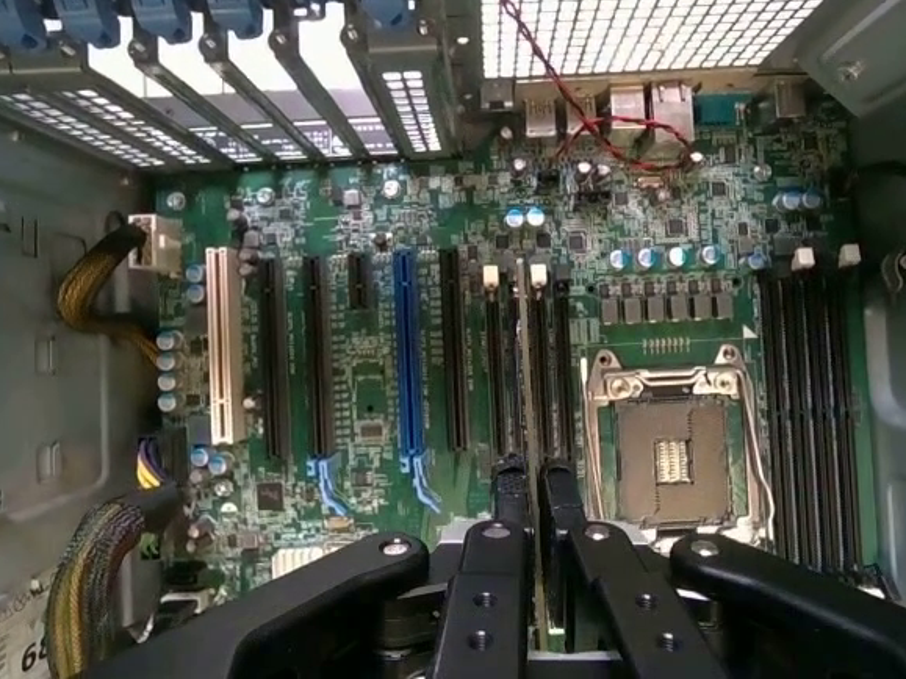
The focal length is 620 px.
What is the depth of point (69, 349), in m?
0.233
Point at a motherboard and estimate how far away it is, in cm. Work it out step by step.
Location: (382, 327)
Edges: (160, 363), (860, 327)
Span in pixels = sqrt((860 - 160)^2 + (363 - 327)^2) = 701 px
Real span ≈ 31.5 cm
Depth = focal length * real span / span in pixels = 620 * 31.5 / 701 = 27.9 cm
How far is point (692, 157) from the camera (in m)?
0.270
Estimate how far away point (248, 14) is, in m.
0.165
